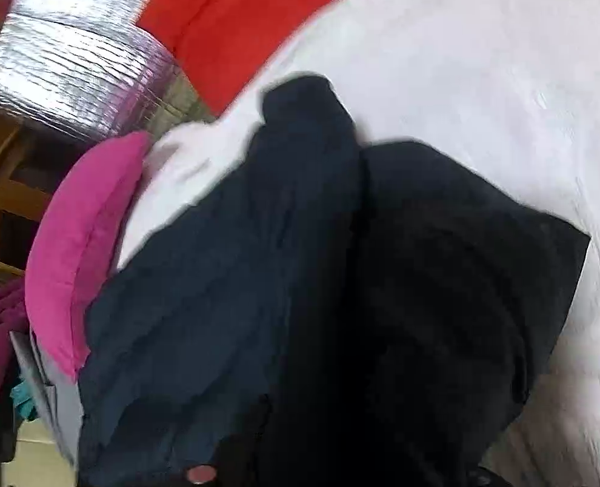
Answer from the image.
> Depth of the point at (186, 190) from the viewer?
Around 0.514 metres
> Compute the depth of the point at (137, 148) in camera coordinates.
Around 0.480 metres
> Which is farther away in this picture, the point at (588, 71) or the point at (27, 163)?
The point at (27, 163)
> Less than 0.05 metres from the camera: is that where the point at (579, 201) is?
No
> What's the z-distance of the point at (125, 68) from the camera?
Around 0.776 metres
